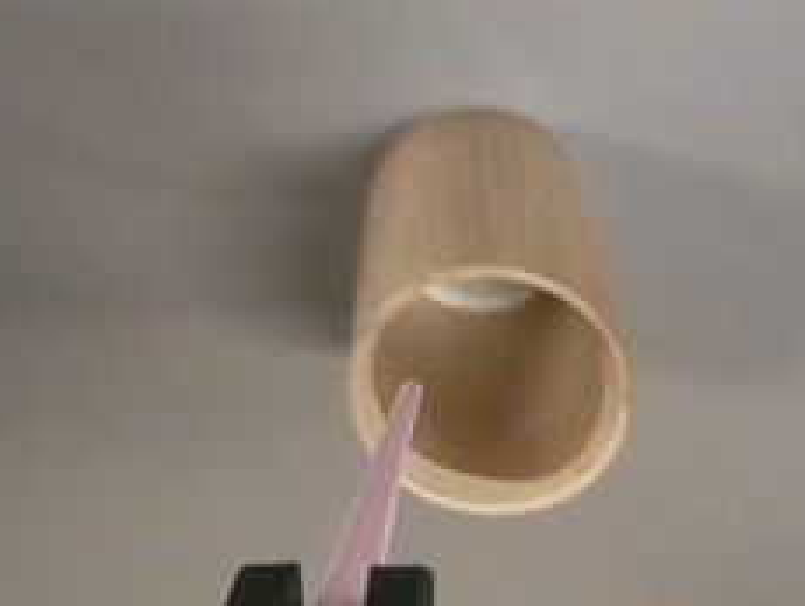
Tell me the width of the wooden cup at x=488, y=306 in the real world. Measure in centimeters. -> Close to 7.4 cm.
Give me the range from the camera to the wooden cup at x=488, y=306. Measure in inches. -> 19.3 in, roughly.
